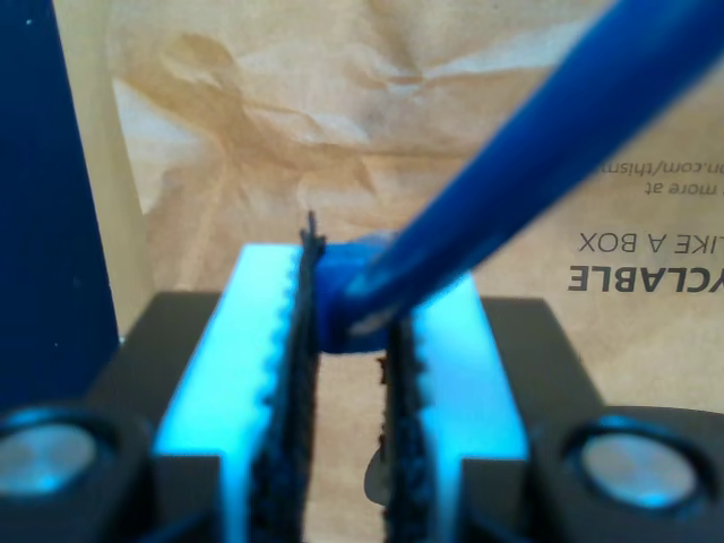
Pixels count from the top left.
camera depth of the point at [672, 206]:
25 centimetres
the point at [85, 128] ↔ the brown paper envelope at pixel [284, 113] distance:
9 centimetres
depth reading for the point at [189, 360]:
8 centimetres
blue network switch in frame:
False
